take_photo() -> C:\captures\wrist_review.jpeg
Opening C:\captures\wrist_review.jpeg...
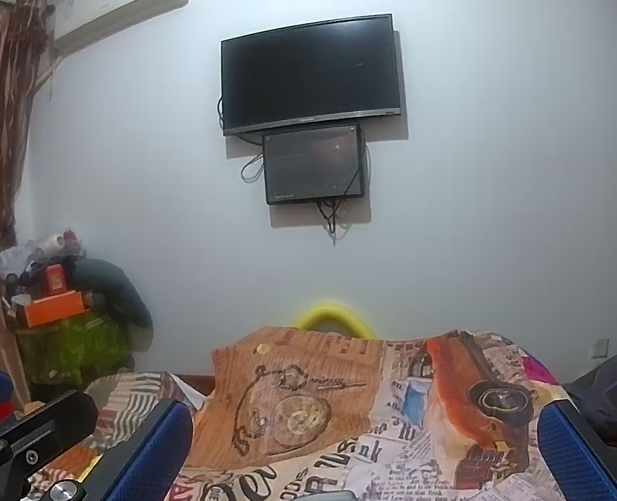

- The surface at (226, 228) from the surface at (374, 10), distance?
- 113 centimetres
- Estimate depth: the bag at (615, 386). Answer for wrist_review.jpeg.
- 117 centimetres
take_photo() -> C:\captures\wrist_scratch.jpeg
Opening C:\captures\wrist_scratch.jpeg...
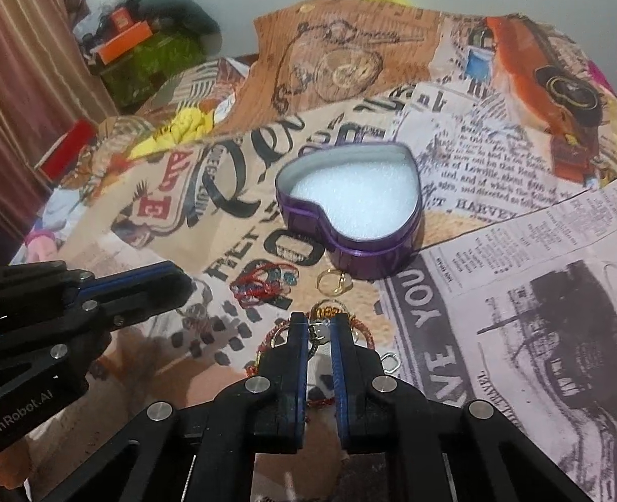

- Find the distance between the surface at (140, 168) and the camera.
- 34 centimetres
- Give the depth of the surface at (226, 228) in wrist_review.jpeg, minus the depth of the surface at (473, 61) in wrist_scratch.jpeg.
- 134 centimetres
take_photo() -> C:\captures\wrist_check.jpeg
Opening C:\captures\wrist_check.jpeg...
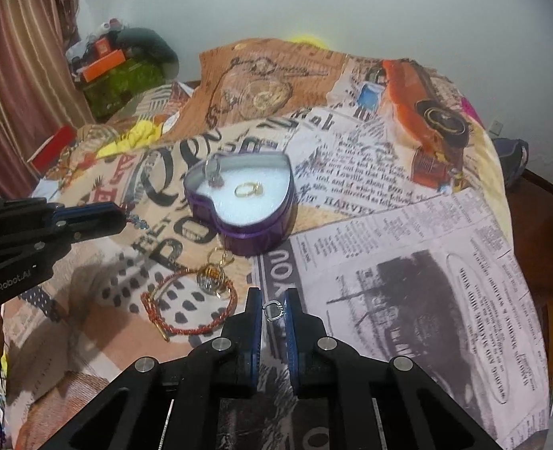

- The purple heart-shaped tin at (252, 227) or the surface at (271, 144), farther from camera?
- the surface at (271, 144)
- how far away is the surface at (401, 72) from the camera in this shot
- 52 centimetres
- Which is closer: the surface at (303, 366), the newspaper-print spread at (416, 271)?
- the surface at (303, 366)
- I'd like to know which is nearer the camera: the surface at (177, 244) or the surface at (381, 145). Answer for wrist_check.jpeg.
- the surface at (177, 244)
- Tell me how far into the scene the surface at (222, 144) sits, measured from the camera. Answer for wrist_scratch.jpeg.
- 31 centimetres
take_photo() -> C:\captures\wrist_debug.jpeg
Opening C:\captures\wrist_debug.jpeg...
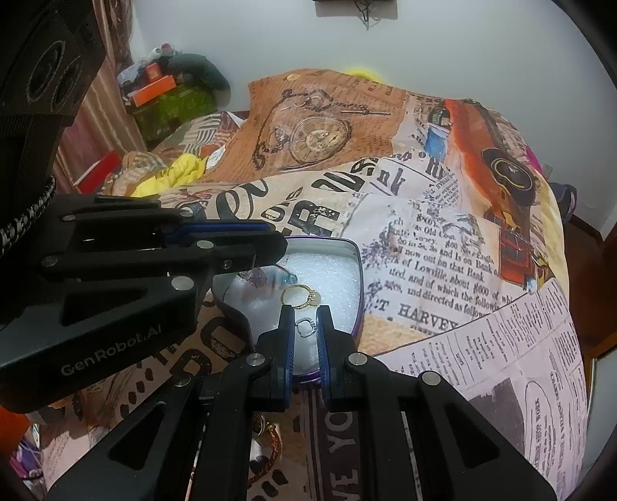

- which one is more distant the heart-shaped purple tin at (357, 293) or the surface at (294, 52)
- the surface at (294, 52)
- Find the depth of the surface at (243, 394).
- 6 centimetres
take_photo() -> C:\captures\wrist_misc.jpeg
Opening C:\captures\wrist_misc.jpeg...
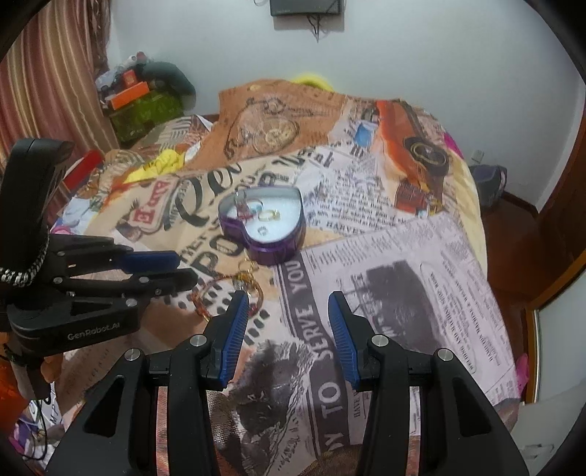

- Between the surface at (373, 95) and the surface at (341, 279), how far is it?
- 135 centimetres
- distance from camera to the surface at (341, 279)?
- 22 centimetres
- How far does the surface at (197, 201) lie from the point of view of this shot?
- 34 centimetres
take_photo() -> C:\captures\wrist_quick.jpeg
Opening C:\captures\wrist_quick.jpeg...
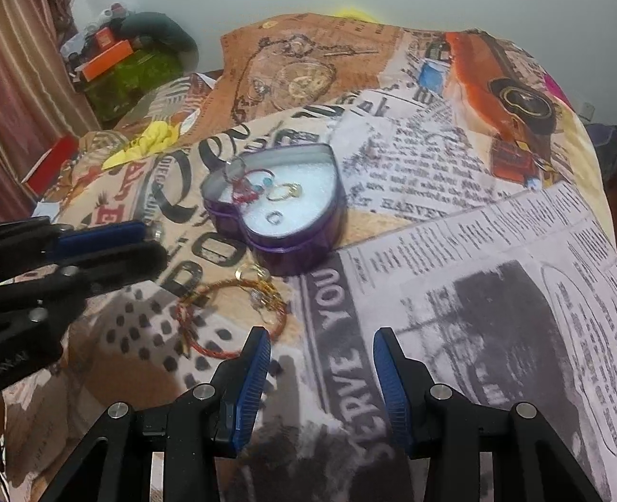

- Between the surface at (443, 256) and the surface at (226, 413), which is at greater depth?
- the surface at (443, 256)
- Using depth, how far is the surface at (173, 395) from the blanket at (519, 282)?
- 20 centimetres
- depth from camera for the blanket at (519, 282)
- 14 centimetres
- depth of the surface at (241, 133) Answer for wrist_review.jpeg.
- 168 centimetres
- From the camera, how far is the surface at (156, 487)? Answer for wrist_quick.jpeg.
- 9 centimetres
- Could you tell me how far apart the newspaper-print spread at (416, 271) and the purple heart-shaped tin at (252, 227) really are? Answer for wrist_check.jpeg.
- 13 centimetres
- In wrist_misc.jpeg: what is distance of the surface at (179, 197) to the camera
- 33 centimetres
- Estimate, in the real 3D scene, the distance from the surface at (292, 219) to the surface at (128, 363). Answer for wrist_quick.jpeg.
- 13 centimetres
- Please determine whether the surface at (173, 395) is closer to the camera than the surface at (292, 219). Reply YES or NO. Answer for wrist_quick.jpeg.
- YES
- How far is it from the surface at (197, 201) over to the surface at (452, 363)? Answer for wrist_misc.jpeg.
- 37 centimetres
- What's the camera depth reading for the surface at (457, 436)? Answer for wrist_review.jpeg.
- 67 centimetres
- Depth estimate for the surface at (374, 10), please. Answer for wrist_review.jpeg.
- 150 centimetres
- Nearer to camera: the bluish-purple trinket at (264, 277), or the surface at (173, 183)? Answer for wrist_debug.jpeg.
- the bluish-purple trinket at (264, 277)
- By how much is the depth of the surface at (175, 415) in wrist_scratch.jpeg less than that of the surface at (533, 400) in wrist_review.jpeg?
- 64 centimetres
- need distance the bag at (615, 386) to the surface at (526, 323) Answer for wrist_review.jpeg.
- 47 centimetres
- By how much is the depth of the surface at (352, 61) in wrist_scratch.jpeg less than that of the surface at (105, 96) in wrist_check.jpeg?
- 66 centimetres
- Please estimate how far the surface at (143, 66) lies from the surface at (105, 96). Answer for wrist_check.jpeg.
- 32 centimetres
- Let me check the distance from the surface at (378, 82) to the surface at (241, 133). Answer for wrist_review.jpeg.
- 60 centimetres
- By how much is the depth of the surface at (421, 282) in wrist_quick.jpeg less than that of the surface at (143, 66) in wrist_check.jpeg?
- 104 centimetres
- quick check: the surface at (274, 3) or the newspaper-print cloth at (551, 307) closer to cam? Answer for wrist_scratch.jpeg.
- the newspaper-print cloth at (551, 307)
